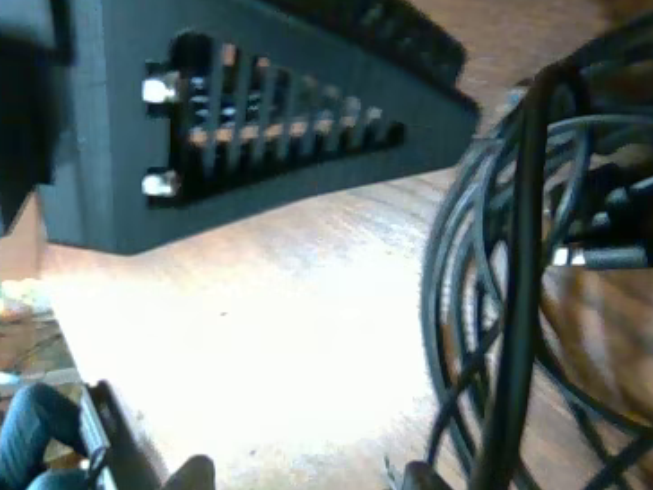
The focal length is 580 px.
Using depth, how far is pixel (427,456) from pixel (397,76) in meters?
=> 0.127 metres
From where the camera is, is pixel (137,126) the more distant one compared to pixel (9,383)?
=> no
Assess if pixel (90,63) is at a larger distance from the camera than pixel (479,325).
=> no
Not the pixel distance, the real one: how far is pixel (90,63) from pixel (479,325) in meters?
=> 0.126 metres
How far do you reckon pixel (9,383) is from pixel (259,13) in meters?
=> 2.344 metres
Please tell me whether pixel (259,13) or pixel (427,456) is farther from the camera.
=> pixel (427,456)
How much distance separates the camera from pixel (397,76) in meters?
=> 0.109 metres
